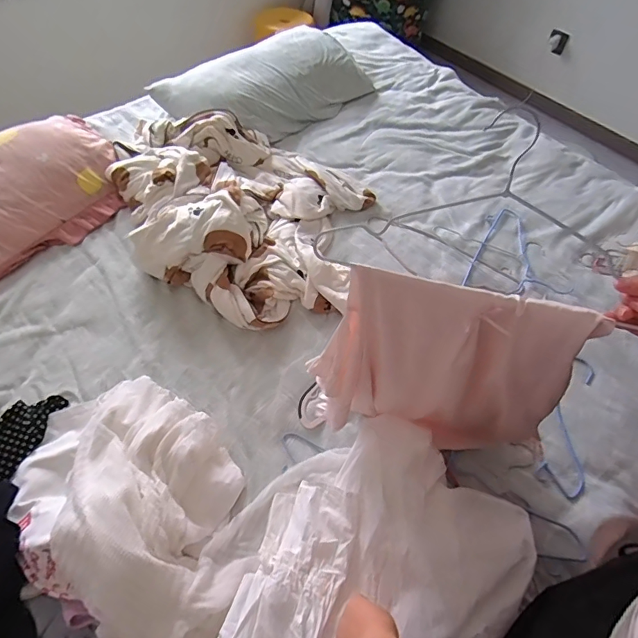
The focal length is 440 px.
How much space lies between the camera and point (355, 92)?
1.54 meters

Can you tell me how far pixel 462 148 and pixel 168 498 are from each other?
4.244ft

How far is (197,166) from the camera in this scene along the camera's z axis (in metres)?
1.16

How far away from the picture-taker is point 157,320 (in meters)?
0.99

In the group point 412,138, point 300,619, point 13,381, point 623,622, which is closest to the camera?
point 623,622

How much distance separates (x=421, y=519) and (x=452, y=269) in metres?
0.63

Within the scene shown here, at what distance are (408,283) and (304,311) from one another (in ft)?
1.67

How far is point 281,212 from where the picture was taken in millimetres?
1160

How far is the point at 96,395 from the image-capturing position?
0.90m

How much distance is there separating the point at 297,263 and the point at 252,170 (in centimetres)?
42.1

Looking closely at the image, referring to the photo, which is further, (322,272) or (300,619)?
(322,272)

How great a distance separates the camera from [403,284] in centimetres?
51.9

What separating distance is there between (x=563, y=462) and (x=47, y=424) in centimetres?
99.3

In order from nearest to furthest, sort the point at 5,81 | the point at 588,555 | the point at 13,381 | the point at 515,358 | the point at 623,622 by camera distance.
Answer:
1. the point at 623,622
2. the point at 515,358
3. the point at 588,555
4. the point at 13,381
5. the point at 5,81

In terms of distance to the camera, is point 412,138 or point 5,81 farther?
point 5,81

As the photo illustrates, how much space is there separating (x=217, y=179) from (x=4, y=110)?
1.62 metres

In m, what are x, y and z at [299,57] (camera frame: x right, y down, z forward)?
(-0.068, -0.904, 1.512)

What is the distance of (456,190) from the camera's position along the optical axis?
1.28 meters

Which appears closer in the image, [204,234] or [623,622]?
[623,622]

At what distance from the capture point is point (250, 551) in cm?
74.1

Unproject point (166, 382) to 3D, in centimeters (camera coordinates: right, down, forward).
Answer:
(-32.0, 13.3, 91.6)

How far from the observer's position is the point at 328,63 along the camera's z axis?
1501mm

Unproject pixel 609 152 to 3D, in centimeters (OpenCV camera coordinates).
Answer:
(151.7, -86.8, 228.0)
